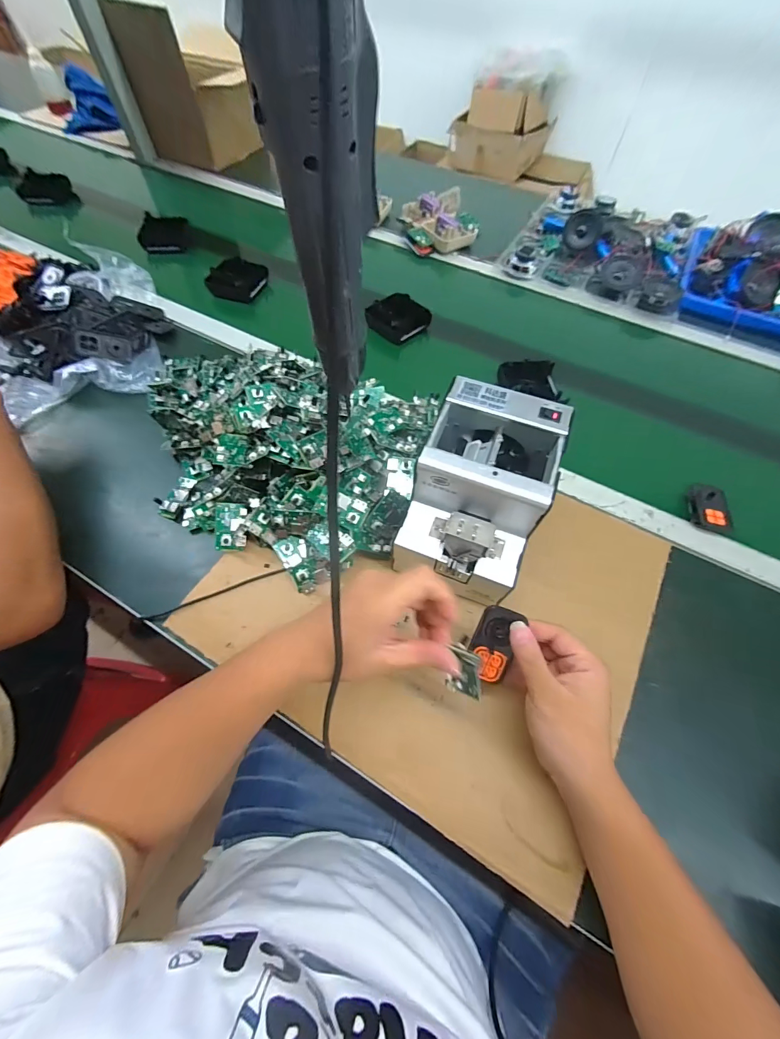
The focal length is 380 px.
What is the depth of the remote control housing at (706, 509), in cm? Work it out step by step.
Endpoints: (709, 486), (709, 531)
Actual size ≈ 5.9 cm
Apparent size = 531 - 486 = 45 px
Distance = focal length · actual size / apparent size = 380 · 5.9 / 45 = 49.8 cm
